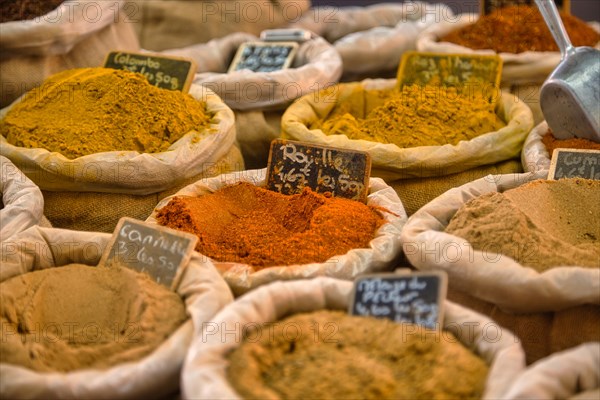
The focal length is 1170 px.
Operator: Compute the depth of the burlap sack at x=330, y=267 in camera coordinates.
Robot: It's roughly 138.1cm from the lens.
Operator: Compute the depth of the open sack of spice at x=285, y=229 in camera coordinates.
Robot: It's roughly 150.6cm from the lens.
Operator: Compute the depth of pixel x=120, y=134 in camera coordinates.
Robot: It's roughly 165.6cm from the lens.
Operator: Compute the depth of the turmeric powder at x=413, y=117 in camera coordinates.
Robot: It's roughly 173.7cm from the lens.
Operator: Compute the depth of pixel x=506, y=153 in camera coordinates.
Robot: It's roughly 170.7cm from the lens.
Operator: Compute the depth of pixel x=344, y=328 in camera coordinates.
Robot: It's roughly 122.4cm from the lens.
